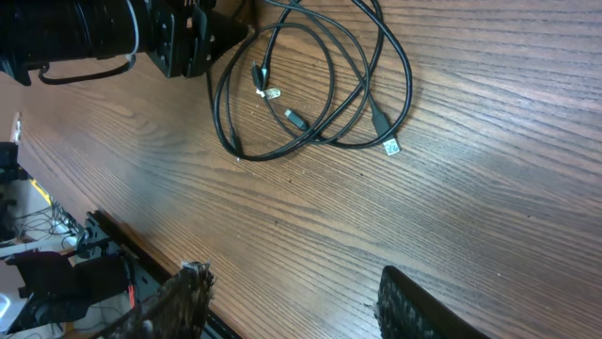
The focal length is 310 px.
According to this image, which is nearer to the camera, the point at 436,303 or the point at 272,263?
the point at 436,303

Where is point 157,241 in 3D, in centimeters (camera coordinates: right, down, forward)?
(-22.0, 11.5, 47.6)

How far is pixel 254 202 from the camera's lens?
1.214ft

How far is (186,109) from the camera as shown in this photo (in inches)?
16.79

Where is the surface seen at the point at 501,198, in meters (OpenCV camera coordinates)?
(0.160, 0.024, 0.238)

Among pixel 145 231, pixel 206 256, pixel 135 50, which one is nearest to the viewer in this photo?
pixel 135 50

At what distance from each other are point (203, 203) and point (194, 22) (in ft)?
0.768

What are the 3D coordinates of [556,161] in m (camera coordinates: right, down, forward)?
(0.187, -0.005, 0.220)

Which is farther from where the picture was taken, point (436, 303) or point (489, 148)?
point (489, 148)

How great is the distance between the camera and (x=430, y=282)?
0.882 feet

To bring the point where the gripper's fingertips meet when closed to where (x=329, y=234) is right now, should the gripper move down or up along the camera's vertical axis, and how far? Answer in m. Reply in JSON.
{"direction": "down", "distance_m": 0.034}

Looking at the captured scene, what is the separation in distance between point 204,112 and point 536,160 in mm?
360

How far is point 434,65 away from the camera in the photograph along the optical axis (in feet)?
0.852

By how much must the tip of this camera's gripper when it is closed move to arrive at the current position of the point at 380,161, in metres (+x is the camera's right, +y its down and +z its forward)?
(0.077, -0.041, 0.193)

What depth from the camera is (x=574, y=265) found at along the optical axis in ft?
0.713

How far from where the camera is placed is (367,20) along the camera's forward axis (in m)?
0.288

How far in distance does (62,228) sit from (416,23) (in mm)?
3045

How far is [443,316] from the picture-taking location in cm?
6.3

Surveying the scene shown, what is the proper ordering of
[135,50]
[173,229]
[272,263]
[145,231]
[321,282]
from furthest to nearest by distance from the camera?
[145,231] → [173,229] → [272,263] → [321,282] → [135,50]

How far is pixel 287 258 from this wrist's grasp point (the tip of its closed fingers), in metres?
0.263

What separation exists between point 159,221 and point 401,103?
39.1 cm

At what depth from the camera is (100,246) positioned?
0.502 meters

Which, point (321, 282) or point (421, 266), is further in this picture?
point (321, 282)

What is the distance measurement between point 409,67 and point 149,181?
41.1 centimetres

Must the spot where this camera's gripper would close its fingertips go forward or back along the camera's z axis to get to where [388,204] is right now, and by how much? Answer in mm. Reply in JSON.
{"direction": "forward", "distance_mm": 191}

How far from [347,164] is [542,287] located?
0.181m

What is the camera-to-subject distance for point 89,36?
0.236 meters
